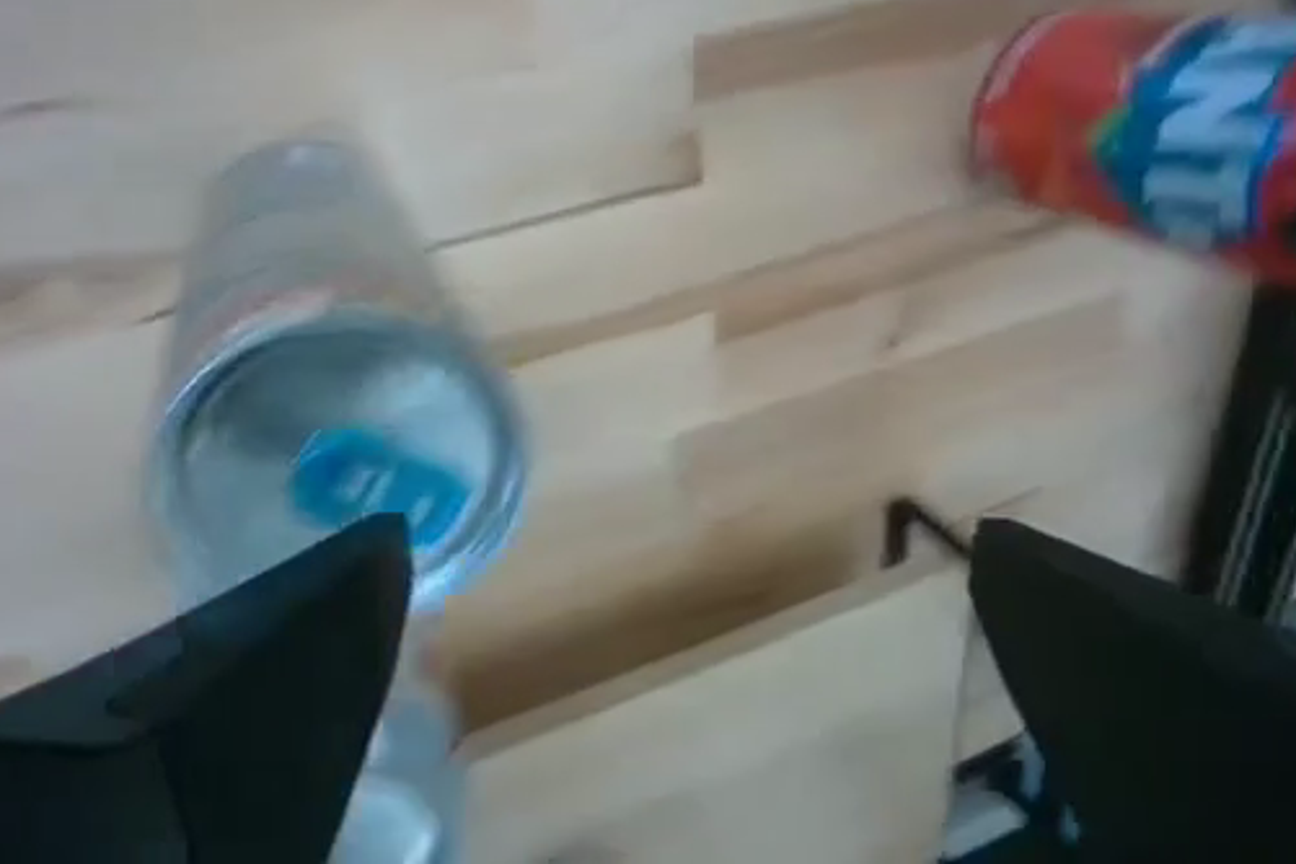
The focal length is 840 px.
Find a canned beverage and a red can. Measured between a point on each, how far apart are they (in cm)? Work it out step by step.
Canned beverage: pixel (337, 402), depth ≈ 11.0 cm
Red can: pixel (1183, 128), depth ≈ 21.5 cm
Gap in the image plane ≈ 19.7 cm
Depth gap = 21.5 - 11.0 = 10.5 cm
Distance = √(gap in the image plane² + depth gap²) = √(19.7² + 10.5²) = 22.3 cm
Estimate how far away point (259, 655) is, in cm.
6.9
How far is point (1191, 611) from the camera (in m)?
0.077
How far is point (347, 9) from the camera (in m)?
0.209
